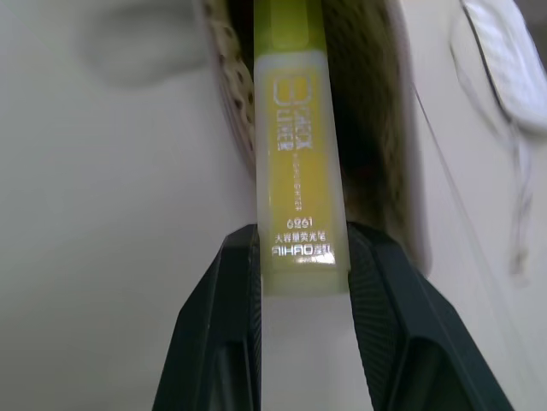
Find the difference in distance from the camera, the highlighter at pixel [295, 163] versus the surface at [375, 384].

about 27 mm

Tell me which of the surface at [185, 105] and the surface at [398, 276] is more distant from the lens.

the surface at [185, 105]

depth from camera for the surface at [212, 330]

about 60 mm

